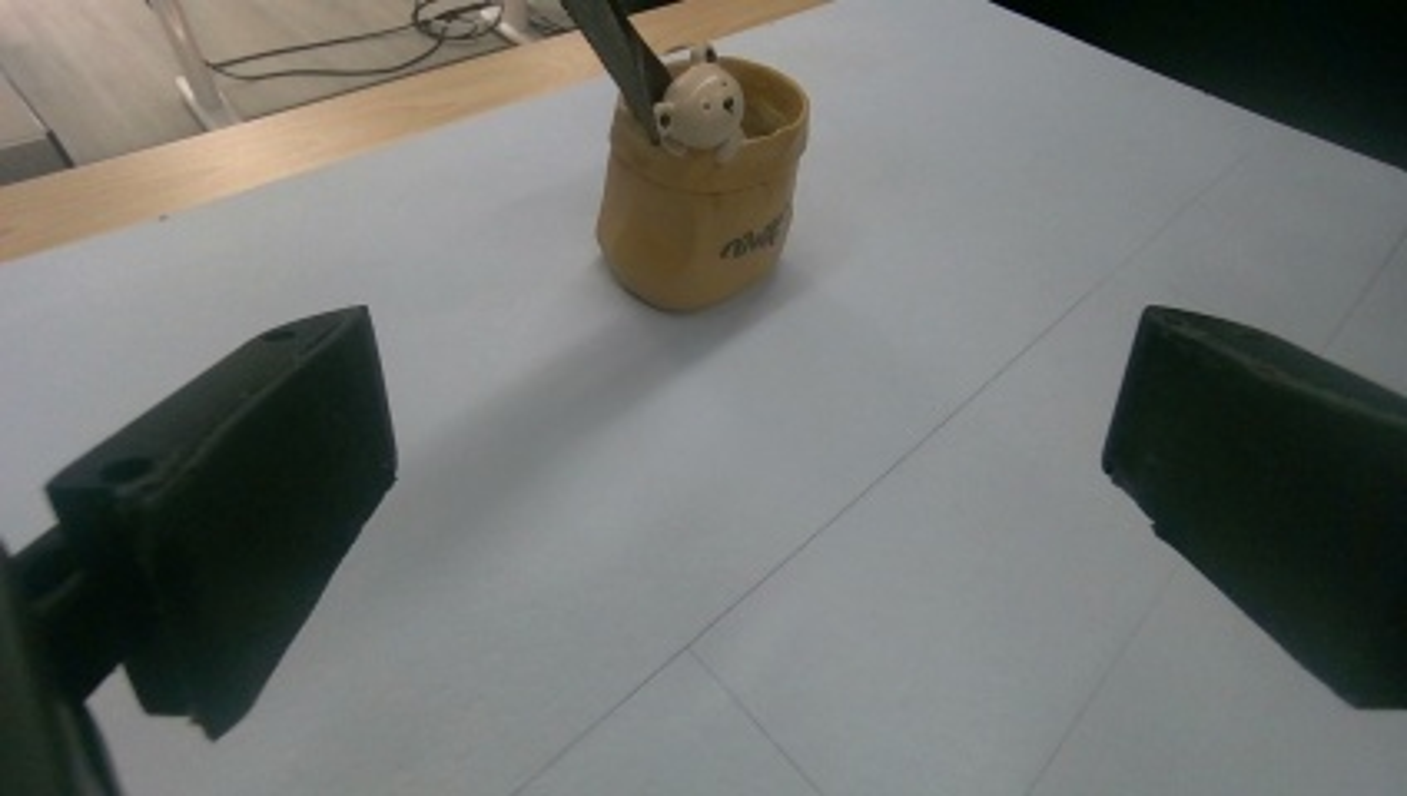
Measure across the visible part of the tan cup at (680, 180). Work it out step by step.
Real size ≈ 7.5 cm
Endpoints: (608, 169), (792, 199)
Size in pixels = √((792 − 608)² + (199 − 169)²) = 186 px
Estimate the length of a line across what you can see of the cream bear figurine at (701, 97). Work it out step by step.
Real size ≈ 3.4 cm
Endpoints: (696, 148), (706, 49)
Size in pixels = √((706 − 696)² + (148 − 49)²) = 100 px
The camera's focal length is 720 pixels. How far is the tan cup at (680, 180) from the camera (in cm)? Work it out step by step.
Distance from the camera = focal length × real size ÷ size in pixels = 720 × 7.5 ÷ 186 = 29.0 cm
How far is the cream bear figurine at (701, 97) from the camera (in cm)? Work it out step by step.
Distance from the camera = focal length × real size ÷ size in pixels = 720 × 3.4 ÷ 100 = 24.5 cm
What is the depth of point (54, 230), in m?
0.338
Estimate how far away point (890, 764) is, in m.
0.198
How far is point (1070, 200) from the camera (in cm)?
39.9
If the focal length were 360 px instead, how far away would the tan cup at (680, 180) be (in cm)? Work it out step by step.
Distance from the camera = focal length × real size ÷ size in pixels = 360 × 7.5 ÷ 186 = 14.5 cm
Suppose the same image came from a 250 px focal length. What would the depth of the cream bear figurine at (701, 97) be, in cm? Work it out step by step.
Distance from the camera = focal length × real size ÷ size in pixels = 250 × 3.4 ÷ 100 = 8.5 cm
